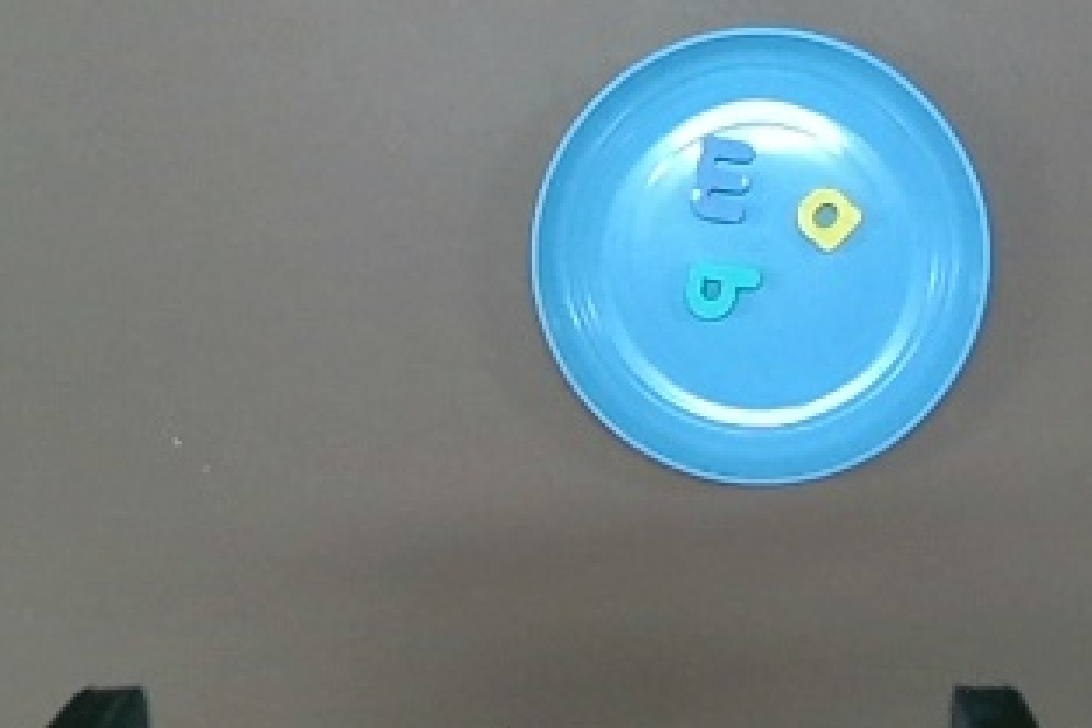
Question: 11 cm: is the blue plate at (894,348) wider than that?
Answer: Yes

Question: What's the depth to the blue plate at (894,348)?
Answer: The depth is 59.7 cm.

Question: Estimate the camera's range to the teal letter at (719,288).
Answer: Roughly 60.3 cm.

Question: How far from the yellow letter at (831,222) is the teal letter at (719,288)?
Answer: About 5.8 cm apart.

